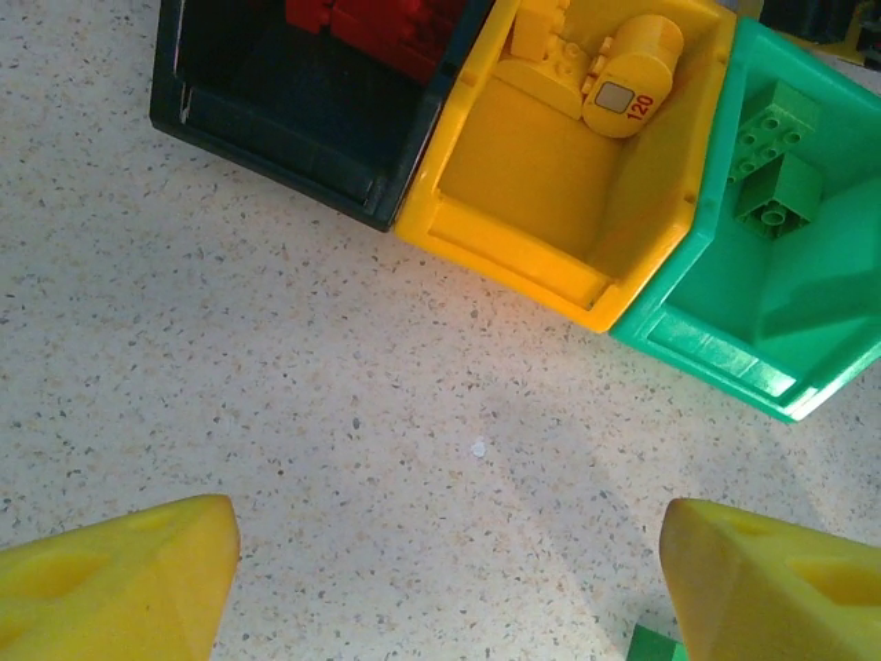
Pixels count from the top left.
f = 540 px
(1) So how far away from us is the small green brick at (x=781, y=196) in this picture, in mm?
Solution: Maybe 321 millimeters.
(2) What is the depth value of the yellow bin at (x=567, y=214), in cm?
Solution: The depth is 31.5 centimeters.
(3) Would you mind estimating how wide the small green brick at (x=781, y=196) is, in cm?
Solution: Maybe 4.7 centimeters.
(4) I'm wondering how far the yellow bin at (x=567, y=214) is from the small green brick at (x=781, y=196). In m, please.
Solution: About 0.132 meters, straight-line.
